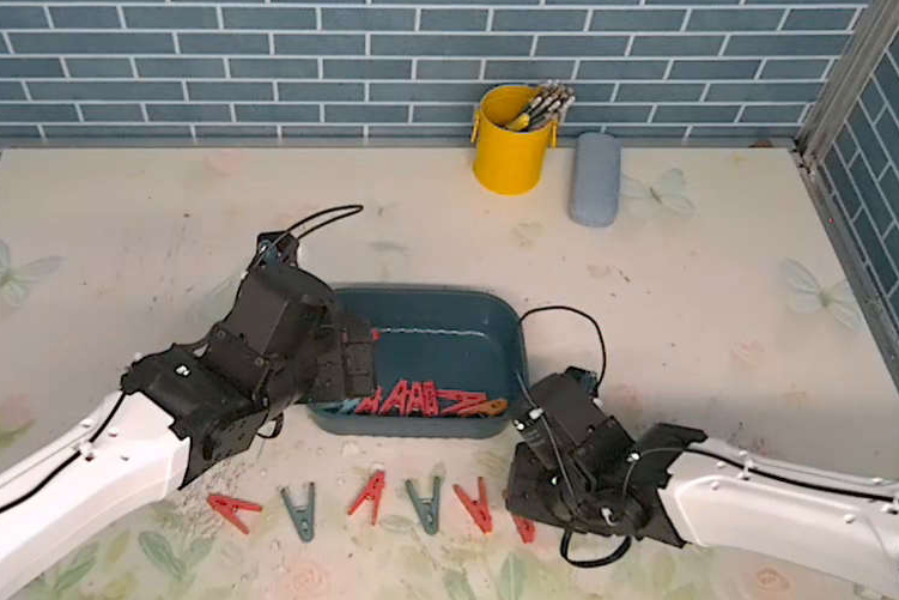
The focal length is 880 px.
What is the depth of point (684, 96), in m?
1.215
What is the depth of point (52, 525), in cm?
48.6
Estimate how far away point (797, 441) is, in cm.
96.1
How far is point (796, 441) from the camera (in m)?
0.960
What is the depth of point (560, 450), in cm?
69.9
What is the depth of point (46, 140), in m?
1.271
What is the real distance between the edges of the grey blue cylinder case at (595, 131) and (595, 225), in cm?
15.0
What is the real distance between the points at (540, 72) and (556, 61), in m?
0.024
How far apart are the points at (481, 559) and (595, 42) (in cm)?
64.6
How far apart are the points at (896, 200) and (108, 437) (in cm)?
100.9
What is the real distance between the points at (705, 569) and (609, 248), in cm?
40.6
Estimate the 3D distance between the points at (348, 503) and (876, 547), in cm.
52.6
